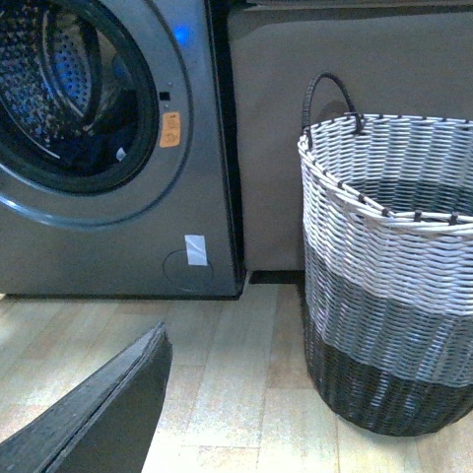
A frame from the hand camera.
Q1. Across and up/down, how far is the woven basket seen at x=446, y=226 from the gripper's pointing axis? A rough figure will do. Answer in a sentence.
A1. The alignment correction needed for the woven basket seen at x=446, y=226 in gripper coordinates is 15 cm to the right and 12 cm down.

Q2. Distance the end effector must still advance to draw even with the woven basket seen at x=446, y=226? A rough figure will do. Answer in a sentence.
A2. The fingertips would draw even with the woven basket seen at x=446, y=226 after a forward move of 28 cm.

